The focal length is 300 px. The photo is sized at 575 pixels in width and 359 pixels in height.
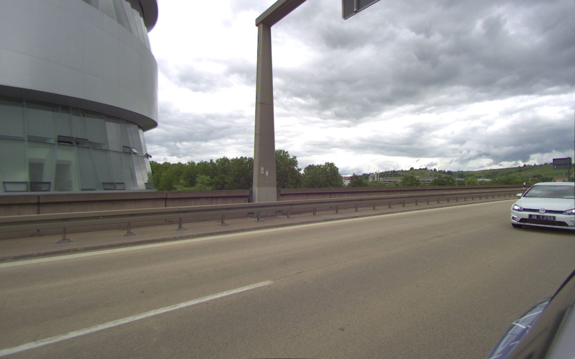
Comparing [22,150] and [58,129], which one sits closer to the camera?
[22,150]

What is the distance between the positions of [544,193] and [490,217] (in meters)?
1.84

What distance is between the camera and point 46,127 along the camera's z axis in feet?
75.1

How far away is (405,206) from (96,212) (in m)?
13.3

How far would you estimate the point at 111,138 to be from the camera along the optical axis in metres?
28.1

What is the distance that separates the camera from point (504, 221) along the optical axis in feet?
34.5

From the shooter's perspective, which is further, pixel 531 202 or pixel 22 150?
pixel 22 150

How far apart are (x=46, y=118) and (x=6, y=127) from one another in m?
2.64

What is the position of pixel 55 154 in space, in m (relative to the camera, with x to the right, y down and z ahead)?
(-17.61, -1.58, 22.99)

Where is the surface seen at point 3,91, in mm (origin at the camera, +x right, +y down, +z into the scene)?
(-19191, -5623, 20393)

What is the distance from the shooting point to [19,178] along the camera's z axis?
20.8 metres

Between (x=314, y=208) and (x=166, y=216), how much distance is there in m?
5.82

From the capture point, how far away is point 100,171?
26134 millimetres

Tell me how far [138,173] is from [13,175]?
11.4 meters

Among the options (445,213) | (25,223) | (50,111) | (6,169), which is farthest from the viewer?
(50,111)

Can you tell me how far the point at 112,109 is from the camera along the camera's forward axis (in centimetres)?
2746

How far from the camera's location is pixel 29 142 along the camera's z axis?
2170 centimetres

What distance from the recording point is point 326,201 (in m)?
11.7

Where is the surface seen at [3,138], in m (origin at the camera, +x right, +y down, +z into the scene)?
(-19.38, -2.53, 20.55)

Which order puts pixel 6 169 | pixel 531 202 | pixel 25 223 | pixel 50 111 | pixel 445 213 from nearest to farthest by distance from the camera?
pixel 25 223, pixel 531 202, pixel 445 213, pixel 6 169, pixel 50 111

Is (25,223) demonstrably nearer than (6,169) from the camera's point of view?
Yes

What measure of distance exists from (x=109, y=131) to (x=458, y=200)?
29752 millimetres

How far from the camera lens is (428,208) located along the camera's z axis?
15137mm
